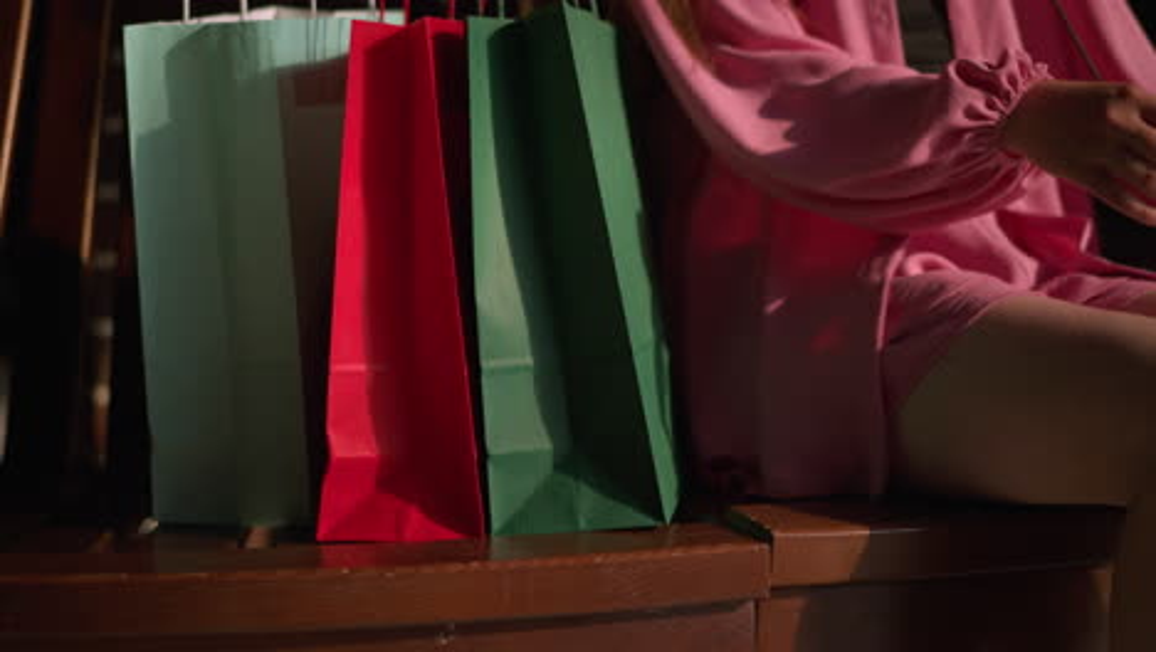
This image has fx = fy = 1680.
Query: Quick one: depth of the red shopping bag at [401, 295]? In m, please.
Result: Approximately 1.056m.
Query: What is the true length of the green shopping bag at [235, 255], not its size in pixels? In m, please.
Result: Approximately 0.321m.
